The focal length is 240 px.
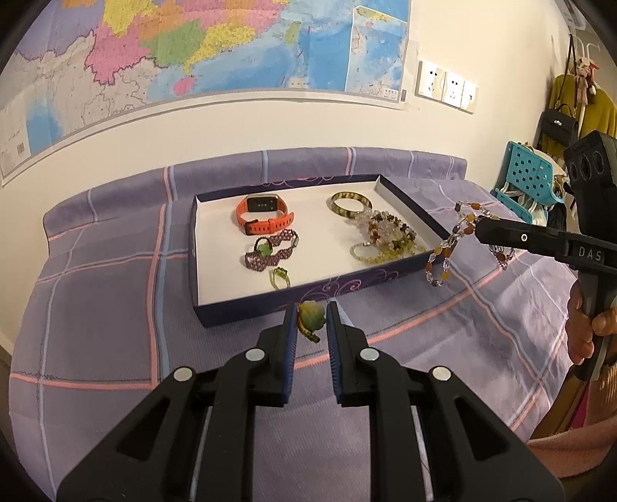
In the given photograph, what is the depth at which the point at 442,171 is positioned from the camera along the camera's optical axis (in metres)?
0.542

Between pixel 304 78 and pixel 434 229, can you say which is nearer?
pixel 434 229

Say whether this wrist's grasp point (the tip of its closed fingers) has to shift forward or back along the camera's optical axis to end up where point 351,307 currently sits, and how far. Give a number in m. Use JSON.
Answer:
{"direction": "forward", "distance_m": 0.083}

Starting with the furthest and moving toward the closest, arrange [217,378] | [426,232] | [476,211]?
1. [426,232]
2. [476,211]
3. [217,378]

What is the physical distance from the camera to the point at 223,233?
10.80 inches

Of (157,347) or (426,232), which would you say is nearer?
(157,347)

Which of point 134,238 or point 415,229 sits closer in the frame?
point 134,238

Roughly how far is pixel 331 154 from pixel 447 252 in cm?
31.7

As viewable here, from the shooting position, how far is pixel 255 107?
0.332 meters

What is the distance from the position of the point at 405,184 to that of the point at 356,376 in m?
0.419

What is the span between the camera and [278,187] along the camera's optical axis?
327 mm

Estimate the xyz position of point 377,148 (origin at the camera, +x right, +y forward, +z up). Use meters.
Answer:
(0.143, 0.457, 0.215)

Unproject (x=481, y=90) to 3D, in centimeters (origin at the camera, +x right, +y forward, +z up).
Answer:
(49.1, 42.5, 45.7)

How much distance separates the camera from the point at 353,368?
0.243 feet

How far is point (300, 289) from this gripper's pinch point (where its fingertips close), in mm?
61

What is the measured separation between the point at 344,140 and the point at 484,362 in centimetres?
42.9

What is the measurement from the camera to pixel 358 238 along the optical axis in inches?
11.36

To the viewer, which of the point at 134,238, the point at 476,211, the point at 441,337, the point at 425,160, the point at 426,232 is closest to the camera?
the point at 476,211

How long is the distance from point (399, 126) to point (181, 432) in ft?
1.845

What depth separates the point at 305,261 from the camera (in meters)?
0.251

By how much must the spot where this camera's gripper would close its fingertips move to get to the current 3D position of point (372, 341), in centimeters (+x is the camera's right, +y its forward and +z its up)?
(5.4, 5.6, -4.4)

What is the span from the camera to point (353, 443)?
0.398ft

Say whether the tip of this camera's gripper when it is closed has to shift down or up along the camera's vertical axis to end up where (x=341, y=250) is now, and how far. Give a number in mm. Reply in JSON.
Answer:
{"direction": "up", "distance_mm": 35}

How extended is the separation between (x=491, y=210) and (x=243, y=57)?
55.8cm

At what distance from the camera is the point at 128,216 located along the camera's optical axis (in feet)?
0.910

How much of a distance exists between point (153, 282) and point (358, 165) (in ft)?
1.340

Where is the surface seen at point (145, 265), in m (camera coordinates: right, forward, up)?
(-0.183, 0.219, -0.017)
